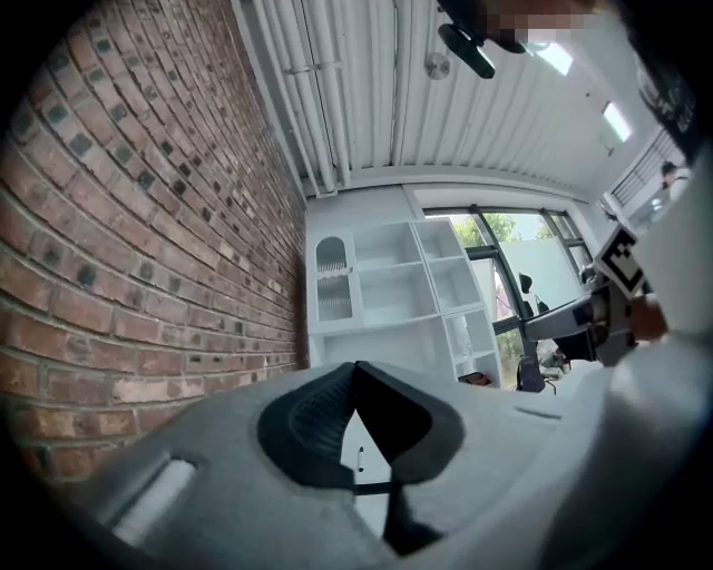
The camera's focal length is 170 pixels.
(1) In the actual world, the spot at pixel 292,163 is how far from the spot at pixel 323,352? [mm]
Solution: approximately 1529 millimetres
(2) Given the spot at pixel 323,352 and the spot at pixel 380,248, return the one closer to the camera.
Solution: the spot at pixel 323,352
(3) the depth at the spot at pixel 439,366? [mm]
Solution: approximately 878 millimetres
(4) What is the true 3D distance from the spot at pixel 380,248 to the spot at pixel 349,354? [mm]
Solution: approximately 805 millimetres
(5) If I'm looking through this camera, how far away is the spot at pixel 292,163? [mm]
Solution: approximately 1231 millimetres
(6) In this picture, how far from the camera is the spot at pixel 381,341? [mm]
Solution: approximately 1081 millimetres
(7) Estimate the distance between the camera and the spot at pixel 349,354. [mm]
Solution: approximately 1056 millimetres
